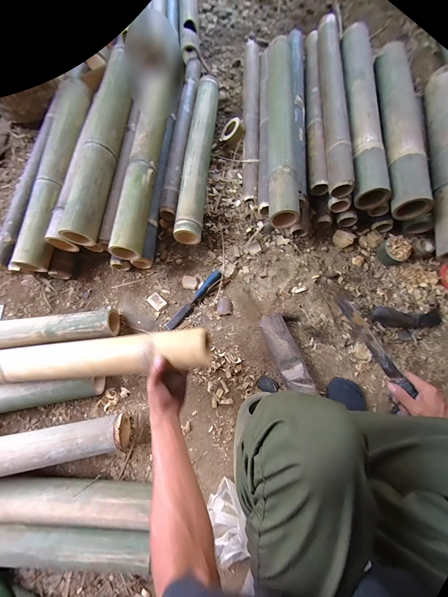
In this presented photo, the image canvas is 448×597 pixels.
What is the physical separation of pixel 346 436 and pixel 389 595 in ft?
0.446

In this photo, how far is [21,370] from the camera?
0.476 meters

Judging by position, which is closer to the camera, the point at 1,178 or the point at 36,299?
the point at 36,299

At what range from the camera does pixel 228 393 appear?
23.14 inches

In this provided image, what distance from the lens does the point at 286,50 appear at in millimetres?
631

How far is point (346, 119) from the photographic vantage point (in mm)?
583

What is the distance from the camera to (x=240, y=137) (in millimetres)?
718

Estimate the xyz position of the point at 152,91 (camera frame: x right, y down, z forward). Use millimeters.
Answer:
(-204, -591, 622)

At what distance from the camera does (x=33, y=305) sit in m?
0.636

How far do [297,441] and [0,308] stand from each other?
0.836 meters

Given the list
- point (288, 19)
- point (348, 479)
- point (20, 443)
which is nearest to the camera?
point (348, 479)

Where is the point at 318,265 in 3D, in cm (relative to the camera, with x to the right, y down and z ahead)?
(28.5, -10.1, 66.1)

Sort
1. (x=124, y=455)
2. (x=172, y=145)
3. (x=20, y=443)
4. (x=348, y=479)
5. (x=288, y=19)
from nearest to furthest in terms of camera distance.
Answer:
(x=348, y=479) < (x=20, y=443) < (x=124, y=455) < (x=172, y=145) < (x=288, y=19)

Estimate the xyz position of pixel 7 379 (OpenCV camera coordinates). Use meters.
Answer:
(-0.480, 0.180, 0.485)

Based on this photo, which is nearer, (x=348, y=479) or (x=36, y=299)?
(x=348, y=479)

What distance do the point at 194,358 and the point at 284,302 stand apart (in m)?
0.348

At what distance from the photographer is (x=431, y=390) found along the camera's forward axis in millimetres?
420

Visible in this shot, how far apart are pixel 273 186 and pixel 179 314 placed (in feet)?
1.387

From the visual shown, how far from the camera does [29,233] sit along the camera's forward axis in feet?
1.833

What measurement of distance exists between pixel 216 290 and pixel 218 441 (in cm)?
40.5

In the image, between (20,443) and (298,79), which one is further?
(298,79)

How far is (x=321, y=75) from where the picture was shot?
0.649 metres

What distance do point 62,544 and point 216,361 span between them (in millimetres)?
493
